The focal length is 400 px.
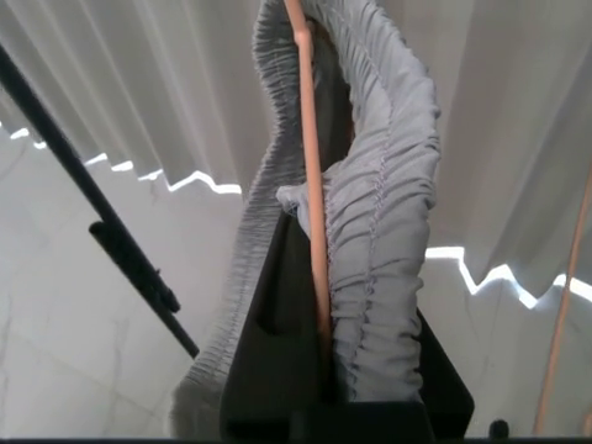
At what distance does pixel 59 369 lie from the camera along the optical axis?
1.23m

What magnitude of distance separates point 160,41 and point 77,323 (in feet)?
3.14

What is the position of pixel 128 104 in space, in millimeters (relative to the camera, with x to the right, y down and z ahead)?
(-607, -427, 1427)

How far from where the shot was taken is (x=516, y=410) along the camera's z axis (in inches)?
41.00

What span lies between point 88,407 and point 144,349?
218mm

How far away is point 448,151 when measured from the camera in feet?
3.33

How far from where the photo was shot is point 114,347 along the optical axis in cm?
125.2

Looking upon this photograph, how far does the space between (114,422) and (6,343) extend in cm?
51.5

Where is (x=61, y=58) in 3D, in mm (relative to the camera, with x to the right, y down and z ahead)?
(-833, -579, 1380)

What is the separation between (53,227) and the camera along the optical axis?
1.58 metres

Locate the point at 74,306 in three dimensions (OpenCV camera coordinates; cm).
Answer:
(-77.1, 29.4, 136.0)

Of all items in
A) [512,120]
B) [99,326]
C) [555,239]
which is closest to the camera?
[512,120]

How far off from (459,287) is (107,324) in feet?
3.75

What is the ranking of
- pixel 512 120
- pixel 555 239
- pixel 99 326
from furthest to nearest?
pixel 99 326 → pixel 555 239 → pixel 512 120

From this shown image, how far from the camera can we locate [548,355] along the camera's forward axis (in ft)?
3.65

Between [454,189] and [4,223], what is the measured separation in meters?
1.73

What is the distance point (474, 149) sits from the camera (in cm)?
98.5

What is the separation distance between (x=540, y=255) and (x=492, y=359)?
12.51 inches

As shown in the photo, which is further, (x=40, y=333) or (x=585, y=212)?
(x=40, y=333)

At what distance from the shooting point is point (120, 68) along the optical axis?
1.30 meters

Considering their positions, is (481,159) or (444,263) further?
(444,263)

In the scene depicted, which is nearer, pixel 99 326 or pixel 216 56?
pixel 216 56

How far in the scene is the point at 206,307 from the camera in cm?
131.1
